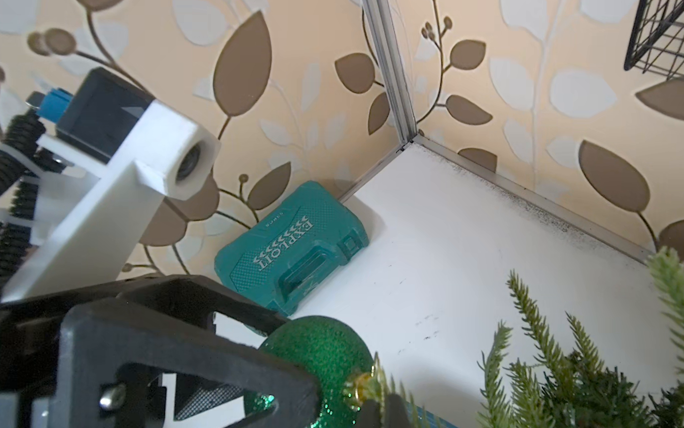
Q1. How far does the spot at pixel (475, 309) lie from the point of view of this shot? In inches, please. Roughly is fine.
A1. It's about 18 in away.

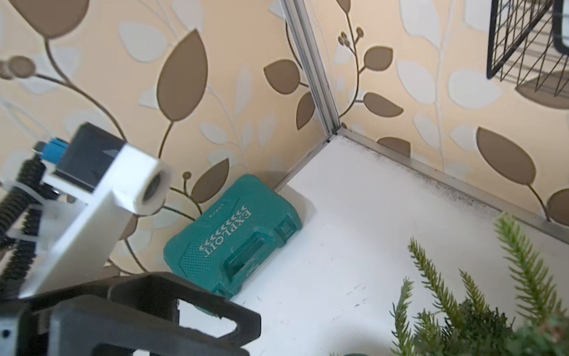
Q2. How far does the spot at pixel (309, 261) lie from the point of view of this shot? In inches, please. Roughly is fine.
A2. It's about 23 in away.

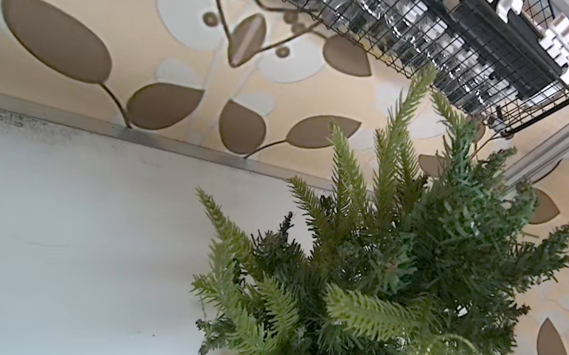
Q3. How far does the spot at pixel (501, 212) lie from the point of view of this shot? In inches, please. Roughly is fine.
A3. It's about 8 in away.

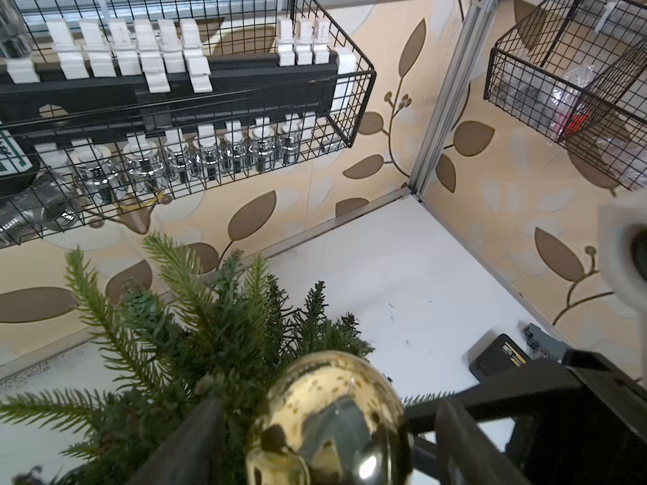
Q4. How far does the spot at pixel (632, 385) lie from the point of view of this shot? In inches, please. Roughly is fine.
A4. It's about 5 in away.

